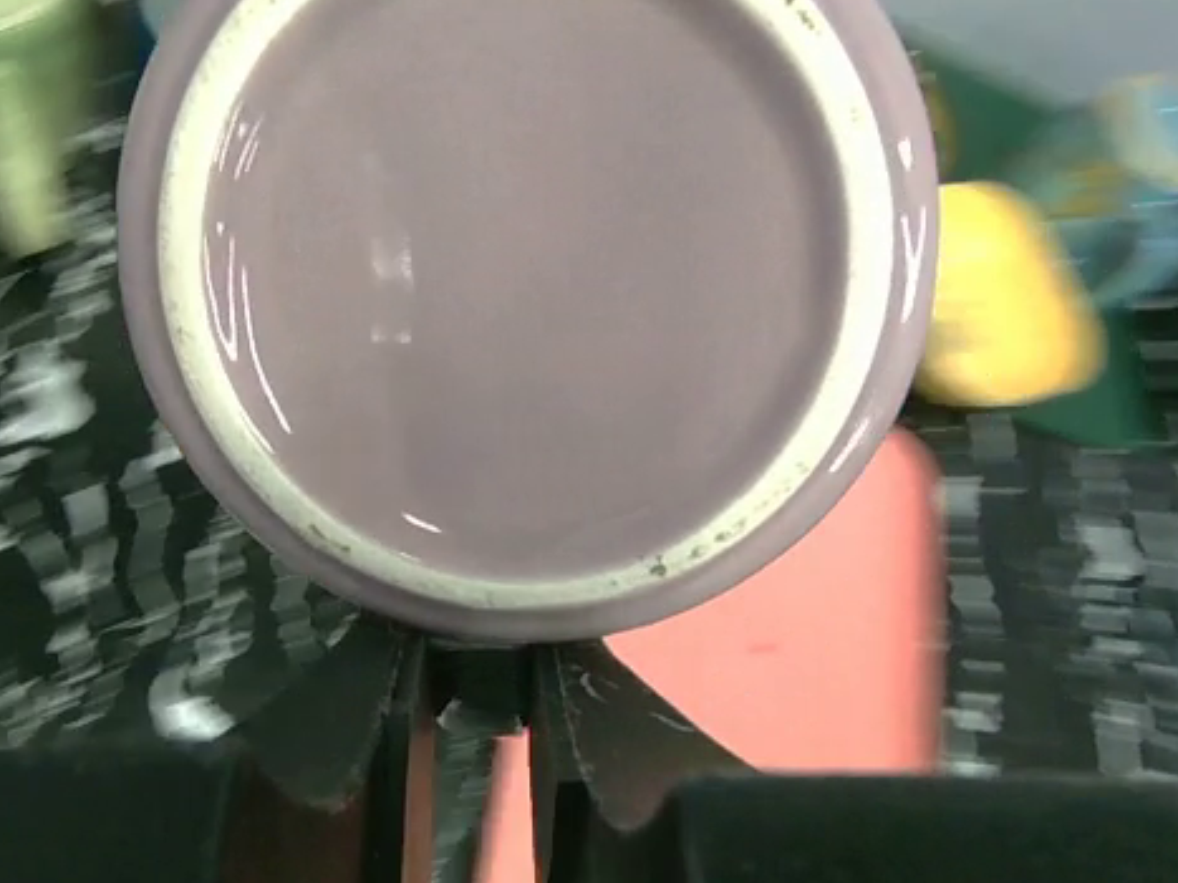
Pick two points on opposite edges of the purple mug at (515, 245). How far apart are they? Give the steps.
Physical size ≈ 7.6 cm
Edge pixels: (119, 245), (934, 245)
Apparent size = 934 - 119 = 815 px
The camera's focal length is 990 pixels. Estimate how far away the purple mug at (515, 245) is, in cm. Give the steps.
Depth = focal length · physical size / apparent size = 990 · 7.6 / 815 = 9.2 cm
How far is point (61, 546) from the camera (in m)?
0.367
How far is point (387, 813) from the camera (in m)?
0.075
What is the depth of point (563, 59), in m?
0.088
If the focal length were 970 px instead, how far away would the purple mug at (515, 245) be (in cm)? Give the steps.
Depth = focal length · physical size / apparent size = 970 · 7.6 / 815 = 9.0 cm
